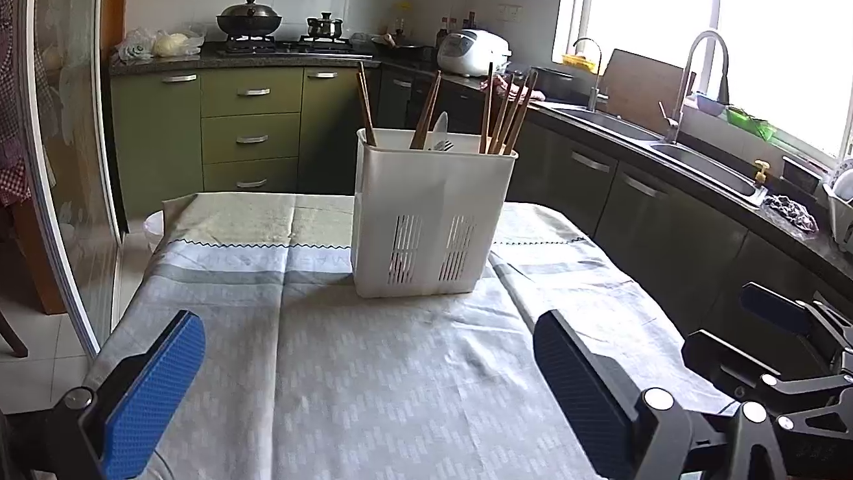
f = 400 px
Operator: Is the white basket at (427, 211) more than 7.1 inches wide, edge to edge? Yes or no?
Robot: no
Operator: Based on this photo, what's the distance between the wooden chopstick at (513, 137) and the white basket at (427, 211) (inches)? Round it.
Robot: about 4 inches
